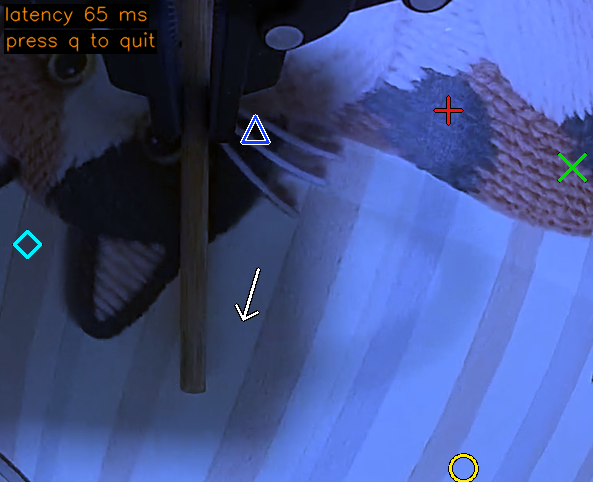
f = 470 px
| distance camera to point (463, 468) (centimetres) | 15.8 |
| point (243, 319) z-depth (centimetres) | 14.7 |
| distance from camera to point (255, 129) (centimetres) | 14.2 |
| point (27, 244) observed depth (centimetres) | 13.9 |
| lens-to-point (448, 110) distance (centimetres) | 14.8 |
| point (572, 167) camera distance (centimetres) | 15.4 |
